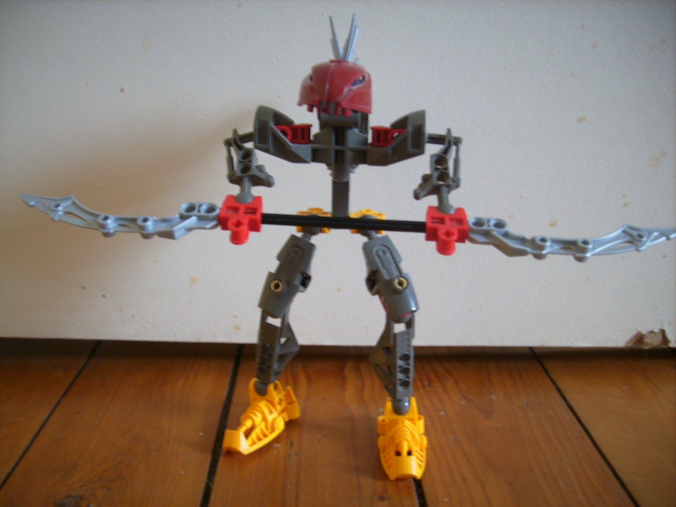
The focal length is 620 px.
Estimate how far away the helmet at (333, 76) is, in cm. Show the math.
Edges: (331, 17), (331, 114)
Physical size: about 4.1 cm
Size in pixels = 114 - 17 = 97 px
Distance from the camera = focal length * physical size / size in pixels = 620 * 4.1 / 97 = 26.2 cm
